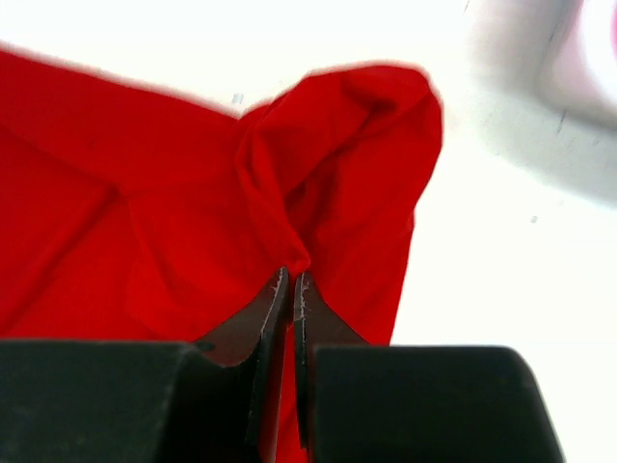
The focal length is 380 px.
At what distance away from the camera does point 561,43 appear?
0.720 ft

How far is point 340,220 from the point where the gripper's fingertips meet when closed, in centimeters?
9.4

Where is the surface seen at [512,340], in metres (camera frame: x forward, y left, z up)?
(0.269, -0.146, -0.075)

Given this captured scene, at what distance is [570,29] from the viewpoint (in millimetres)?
199

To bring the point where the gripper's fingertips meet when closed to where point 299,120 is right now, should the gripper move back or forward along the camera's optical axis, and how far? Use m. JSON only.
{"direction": "forward", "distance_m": 0.068}

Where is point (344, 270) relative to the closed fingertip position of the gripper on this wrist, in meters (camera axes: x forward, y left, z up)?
(0.083, -0.028, -0.004)

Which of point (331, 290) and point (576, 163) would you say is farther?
point (576, 163)

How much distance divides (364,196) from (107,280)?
186 mm

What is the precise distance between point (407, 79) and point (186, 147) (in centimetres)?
14.7

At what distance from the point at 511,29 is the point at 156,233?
0.276 metres

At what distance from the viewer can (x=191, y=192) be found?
250 millimetres

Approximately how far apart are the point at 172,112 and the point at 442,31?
0.191 metres

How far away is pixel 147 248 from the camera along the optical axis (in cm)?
25.0

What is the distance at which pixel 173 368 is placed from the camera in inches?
1.31

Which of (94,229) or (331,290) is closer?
(331,290)

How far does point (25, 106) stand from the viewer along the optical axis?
0.253m

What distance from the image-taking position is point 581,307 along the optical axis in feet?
0.876

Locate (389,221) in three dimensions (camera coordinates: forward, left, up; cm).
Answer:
(24.0, -5.1, 1.0)

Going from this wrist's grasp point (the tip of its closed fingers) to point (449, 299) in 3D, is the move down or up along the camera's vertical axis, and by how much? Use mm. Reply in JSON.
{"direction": "down", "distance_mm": 28}

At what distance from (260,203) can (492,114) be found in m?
0.172

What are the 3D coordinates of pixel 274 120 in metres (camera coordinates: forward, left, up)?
(0.214, 0.020, 0.067)

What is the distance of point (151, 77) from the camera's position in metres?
0.256

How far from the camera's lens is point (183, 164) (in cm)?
25.0

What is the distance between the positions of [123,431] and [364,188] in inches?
8.62
